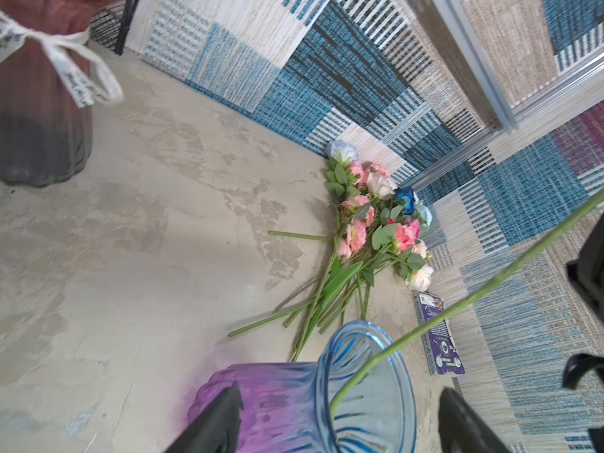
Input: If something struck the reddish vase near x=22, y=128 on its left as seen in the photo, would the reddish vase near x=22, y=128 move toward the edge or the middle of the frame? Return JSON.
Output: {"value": "the middle"}
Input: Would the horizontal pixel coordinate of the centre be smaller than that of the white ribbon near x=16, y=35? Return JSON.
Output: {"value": "no"}
